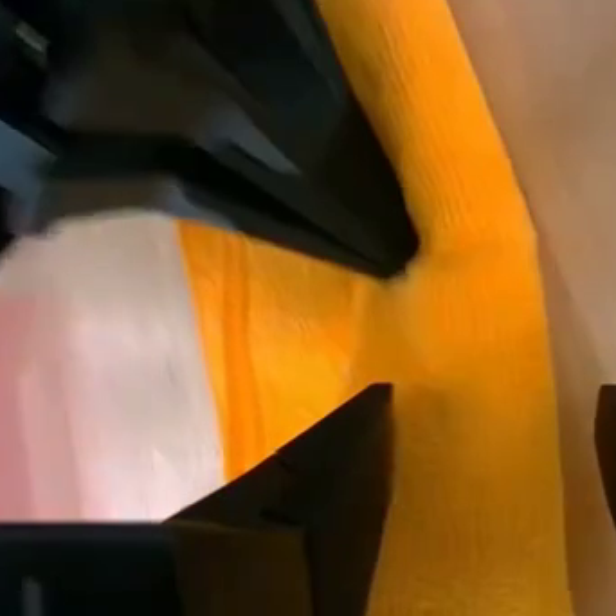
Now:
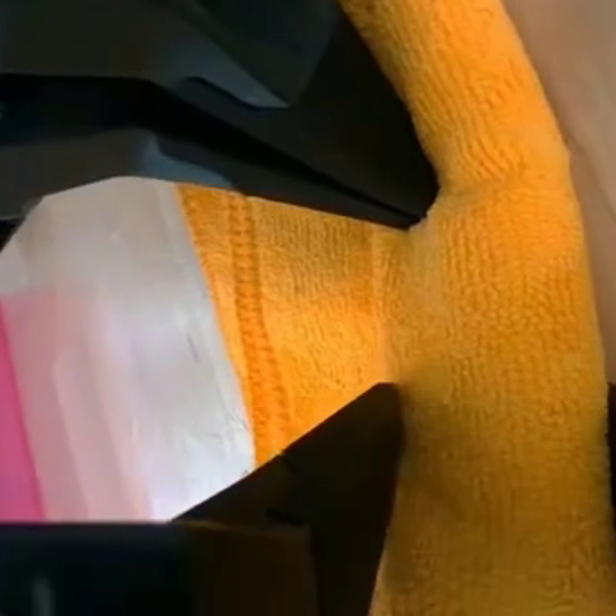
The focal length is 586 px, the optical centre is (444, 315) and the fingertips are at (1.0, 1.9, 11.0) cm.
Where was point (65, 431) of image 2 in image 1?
[24, 434]
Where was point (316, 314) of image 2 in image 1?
[298, 349]
